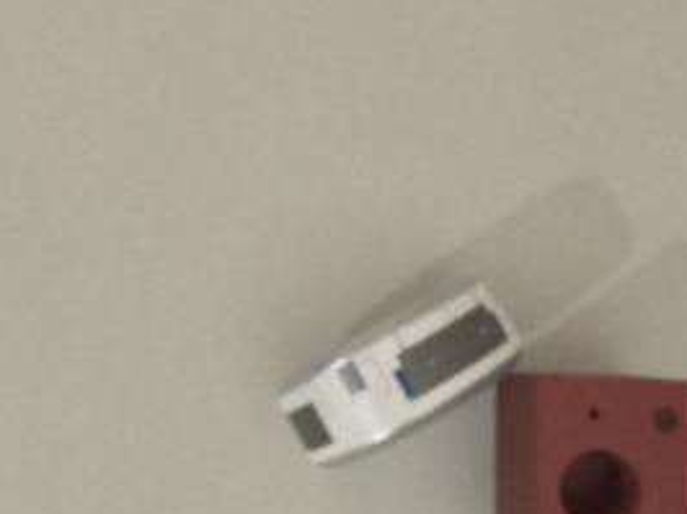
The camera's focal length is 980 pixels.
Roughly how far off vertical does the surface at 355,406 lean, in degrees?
63
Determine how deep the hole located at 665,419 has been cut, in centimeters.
0.6
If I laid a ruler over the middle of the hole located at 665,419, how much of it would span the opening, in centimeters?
0.8
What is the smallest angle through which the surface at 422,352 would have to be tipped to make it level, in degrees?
10
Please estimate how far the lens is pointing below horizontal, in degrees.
85
